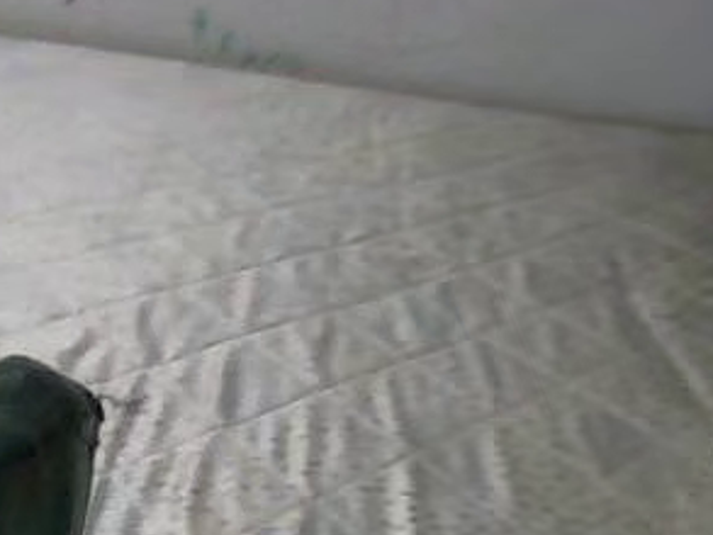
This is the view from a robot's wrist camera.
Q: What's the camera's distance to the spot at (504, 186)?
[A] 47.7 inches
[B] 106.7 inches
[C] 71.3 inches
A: A
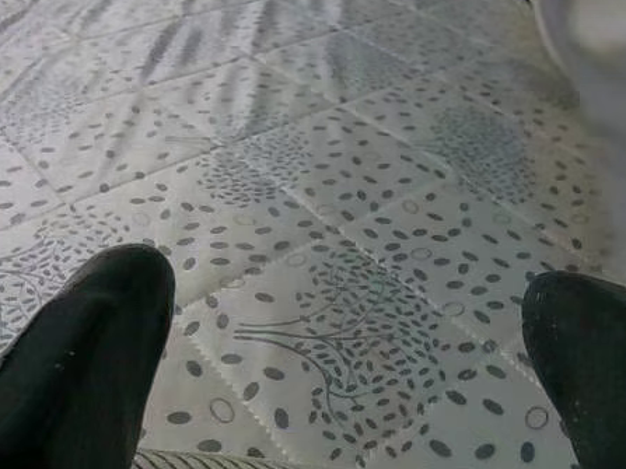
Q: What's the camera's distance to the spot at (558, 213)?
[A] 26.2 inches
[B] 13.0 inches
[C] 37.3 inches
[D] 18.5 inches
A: B
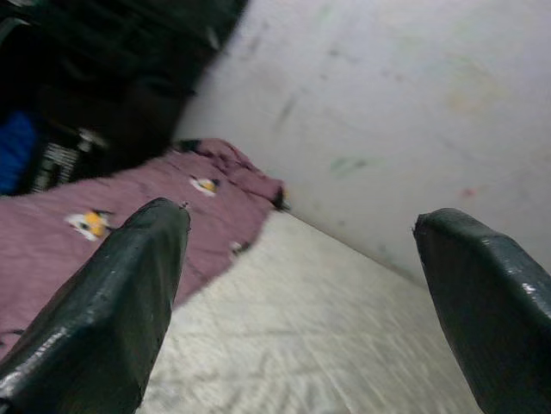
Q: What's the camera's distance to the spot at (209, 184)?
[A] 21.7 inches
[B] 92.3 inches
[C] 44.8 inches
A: C
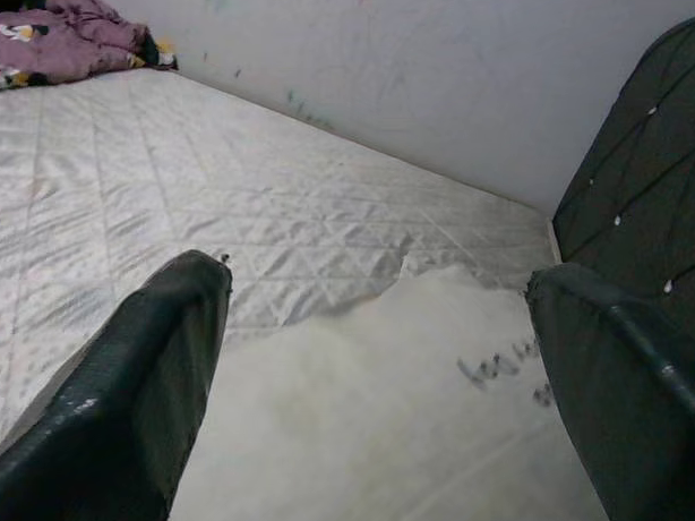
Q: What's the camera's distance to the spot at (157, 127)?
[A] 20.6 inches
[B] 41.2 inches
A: B
